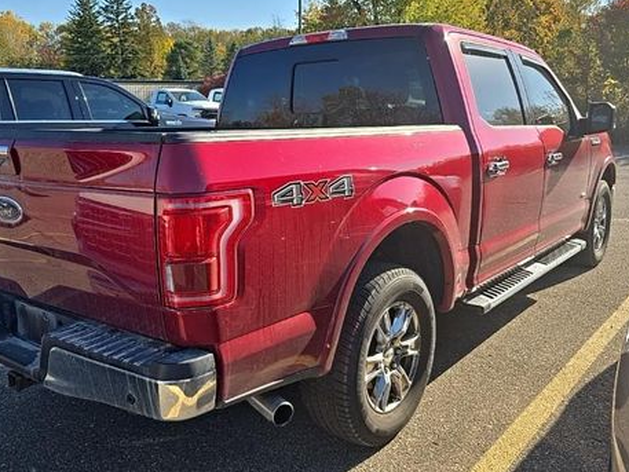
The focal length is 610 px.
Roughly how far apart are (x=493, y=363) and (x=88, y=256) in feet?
8.56

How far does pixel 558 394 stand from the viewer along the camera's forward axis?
11.3 ft

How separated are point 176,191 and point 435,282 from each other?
1815mm

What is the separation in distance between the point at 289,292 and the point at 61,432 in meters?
1.60

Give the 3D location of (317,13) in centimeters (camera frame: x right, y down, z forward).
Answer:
(13, -1184, 3256)

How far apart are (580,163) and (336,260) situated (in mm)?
3361

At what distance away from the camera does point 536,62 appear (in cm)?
482

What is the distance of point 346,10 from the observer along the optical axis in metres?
29.8

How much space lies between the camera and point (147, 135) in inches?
80.5

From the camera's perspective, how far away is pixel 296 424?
10.4 ft

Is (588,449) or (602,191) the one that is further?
(602,191)

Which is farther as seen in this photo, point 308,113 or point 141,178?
point 308,113

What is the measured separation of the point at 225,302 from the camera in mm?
2064

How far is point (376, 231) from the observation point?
8.65 ft

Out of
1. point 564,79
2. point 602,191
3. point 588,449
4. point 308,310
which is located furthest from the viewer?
point 564,79

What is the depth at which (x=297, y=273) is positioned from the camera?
7.57 feet

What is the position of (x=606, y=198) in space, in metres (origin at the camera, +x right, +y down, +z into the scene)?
(2.84, -0.36, 6.08)

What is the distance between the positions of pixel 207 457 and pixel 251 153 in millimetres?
1550

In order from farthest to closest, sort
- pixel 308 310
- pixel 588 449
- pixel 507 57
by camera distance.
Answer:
pixel 507 57, pixel 588 449, pixel 308 310

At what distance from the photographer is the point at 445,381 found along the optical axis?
3.63 meters

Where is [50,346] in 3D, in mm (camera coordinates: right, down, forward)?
(-976, 406, 2243)

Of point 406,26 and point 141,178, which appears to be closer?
point 141,178

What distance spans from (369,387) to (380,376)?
76 millimetres
